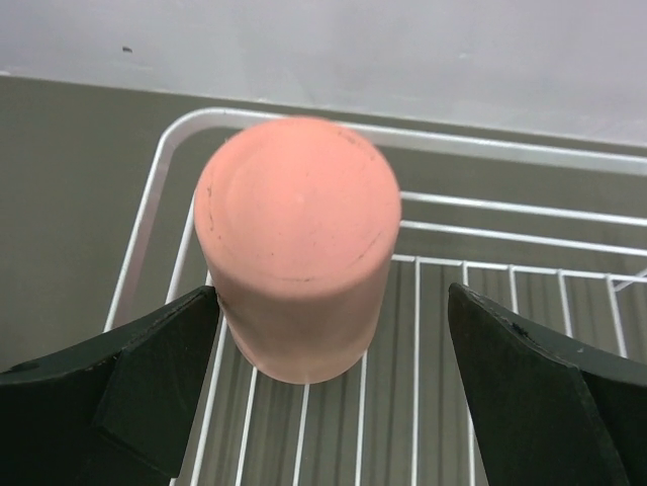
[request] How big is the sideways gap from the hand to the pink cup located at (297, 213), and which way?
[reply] For the pink cup located at (297, 213): 0.9 centimetres left.
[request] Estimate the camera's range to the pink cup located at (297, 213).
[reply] Somewhere near 11.0 centimetres.
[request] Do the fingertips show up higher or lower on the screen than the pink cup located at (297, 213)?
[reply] The fingertips are lower in the shot.
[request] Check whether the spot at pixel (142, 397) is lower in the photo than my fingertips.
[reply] Yes.
